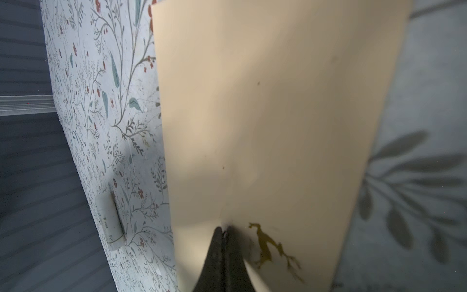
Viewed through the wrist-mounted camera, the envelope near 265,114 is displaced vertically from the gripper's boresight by 6.7 cm up.
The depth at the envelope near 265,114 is 6.7 cm.
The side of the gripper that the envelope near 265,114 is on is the right.
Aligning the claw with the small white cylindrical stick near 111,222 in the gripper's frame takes 19.3 cm left and 15.4 cm down.
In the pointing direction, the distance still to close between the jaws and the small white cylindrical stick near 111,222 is 13.4 cm.
